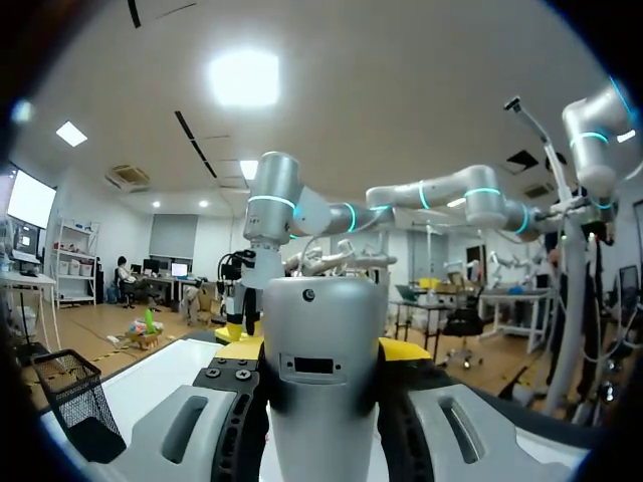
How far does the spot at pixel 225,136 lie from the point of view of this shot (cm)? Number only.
216.9
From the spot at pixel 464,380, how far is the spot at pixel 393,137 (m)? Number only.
2.769
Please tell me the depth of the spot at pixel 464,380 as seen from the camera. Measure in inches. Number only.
55.1
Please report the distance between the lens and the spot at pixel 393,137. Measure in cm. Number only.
224.2
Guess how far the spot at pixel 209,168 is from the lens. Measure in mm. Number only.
2880
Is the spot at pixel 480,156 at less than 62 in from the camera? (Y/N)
N
